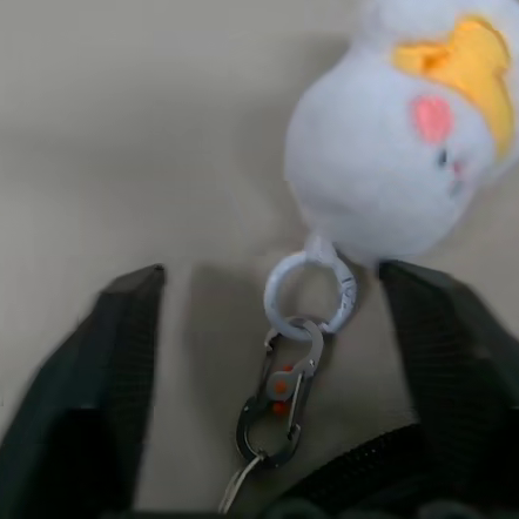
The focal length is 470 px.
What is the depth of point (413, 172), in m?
0.087
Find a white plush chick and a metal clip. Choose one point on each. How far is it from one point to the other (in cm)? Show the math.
White plush chick: at (406, 132), depth ~ 8.7 cm
Metal clip: at (278, 402), depth ~ 10.3 cm
Gap in the image plane ~ 6.1 cm
Depth gap = 10.3 - 8.7 = 1.6 cm
Straight-line distance = sqrt(gap in the image plane**2 + depth gap**2) = sqrt(6.1**2 + 1.6**2) = 6.3 cm
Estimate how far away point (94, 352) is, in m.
0.070
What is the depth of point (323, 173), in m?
0.093
